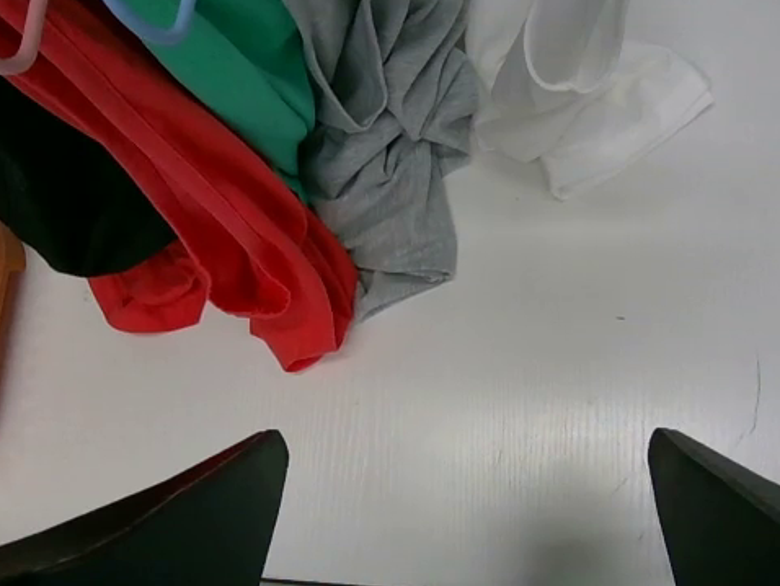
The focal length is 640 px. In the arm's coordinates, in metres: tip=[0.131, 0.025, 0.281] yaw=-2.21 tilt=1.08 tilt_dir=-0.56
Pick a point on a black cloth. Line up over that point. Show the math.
Black cloth: pixel (49, 183)
Going straight down, the gripper lands at: (538, 478)
Gap right in the image ≈ -0.266 m
Gap up in the image ≈ 0.165 m
Image right, in the arm's axes = (cos(yaw), sin(yaw)) = (cos(-2.21), sin(-2.21)) = (-0.597, -0.803)
Image up, in the arm's axes = (-sin(yaw), cos(yaw)) = (0.803, -0.597)
Move = gap right · image right + gap up · image up = -0.266 · (-0.597, -0.803) + 0.165 · (0.803, -0.597) = (0.291, 0.115) m
New position = tip + move = (0.131, 0.025) + (0.291, 0.115) = (0.422, 0.140) m
Distance to move = √(0.291² + 0.115²) = 0.313 m
Lined up already (within 0.02 m)? 0.313 ≥ 0.02, so no
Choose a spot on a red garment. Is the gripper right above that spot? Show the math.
Red garment: pixel (260, 257)
Going straight down, the gripper lands at: (538, 478)
Gap right in the image ≈ -0.138 m
Gap up in the image ≈ 0.115 m
Image right, in the arm's axes = (cos(yaw), sin(yaw)) = (cos(-2.21), sin(-2.21)) = (-0.597, -0.803)
Image up, in the arm's axes = (-sin(yaw), cos(yaw)) = (0.803, -0.597)
Move = gap right · image right + gap up · image up = -0.138 · (-0.597, -0.803) + 0.115 · (0.803, -0.597) = (0.175, 0.042) m
New position = tip + move = (0.131, 0.025) + (0.175, 0.042) = (0.306, 0.067) m
Distance to move = √(0.175² + 0.042²) = 0.180 m
Lined up (within 0.02 m)? 0.180 ≥ 0.02, so no
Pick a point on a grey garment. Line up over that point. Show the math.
Grey garment: pixel (397, 93)
Going straight down, the gripper lands at: (538, 478)
Gap right in the image ≈ -0.076 m
Gap up in the image ≈ 0.231 m
Image right, in the arm's axes = (cos(yaw), sin(yaw)) = (cos(-2.21), sin(-2.21)) = (-0.597, -0.803)
Image up, in the arm's axes = (-sin(yaw), cos(yaw)) = (0.803, -0.597)
Move = gap right · image right + gap up · image up = -0.076 · (-0.597, -0.803) + 0.231 · (0.803, -0.597) = (0.231, -0.077) m
New position = tip + move = (0.131, 0.025) + (0.231, -0.077) = (0.362, -0.052) m
Distance to move = √(0.231² + (-0.077)²) = 0.243 m
Lined up already (within 0.02 m)? 0.243 ≥ 0.02, so no
